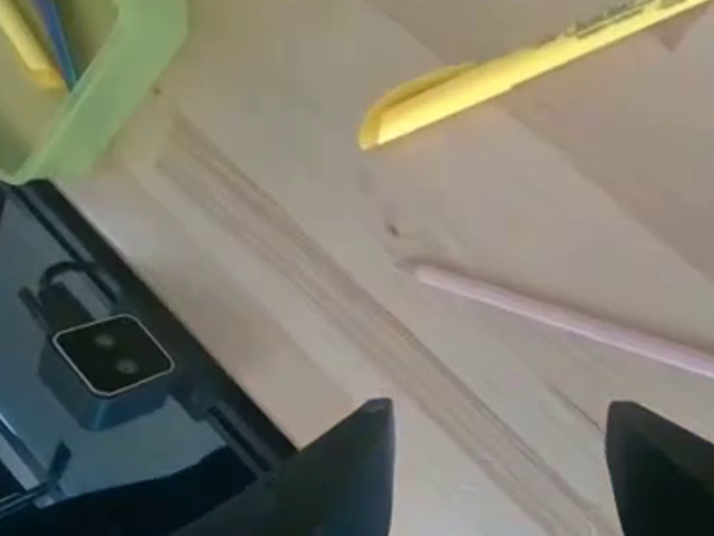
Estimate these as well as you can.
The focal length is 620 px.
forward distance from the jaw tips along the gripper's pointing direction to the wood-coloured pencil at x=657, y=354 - 0.10 meters
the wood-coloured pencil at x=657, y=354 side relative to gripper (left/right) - Right
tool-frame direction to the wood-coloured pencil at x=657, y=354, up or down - Down
